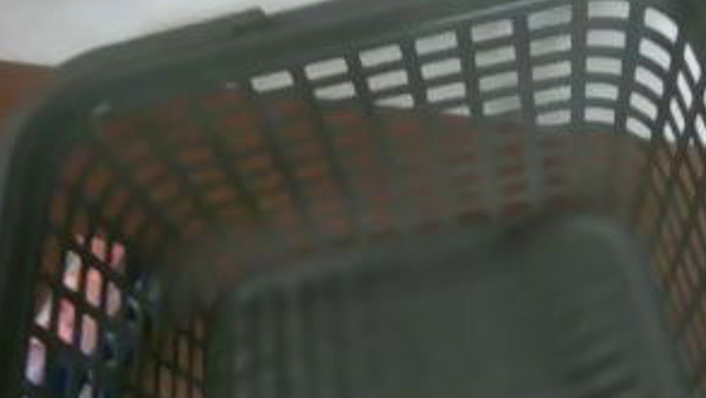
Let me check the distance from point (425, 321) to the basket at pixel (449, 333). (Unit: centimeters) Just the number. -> 2
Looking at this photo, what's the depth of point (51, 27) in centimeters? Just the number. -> 89
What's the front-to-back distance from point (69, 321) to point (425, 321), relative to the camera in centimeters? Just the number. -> 14
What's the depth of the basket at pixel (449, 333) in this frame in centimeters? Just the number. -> 61
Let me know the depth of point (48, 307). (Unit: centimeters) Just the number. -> 47
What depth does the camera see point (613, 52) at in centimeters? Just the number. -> 51
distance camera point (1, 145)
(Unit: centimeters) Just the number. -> 47
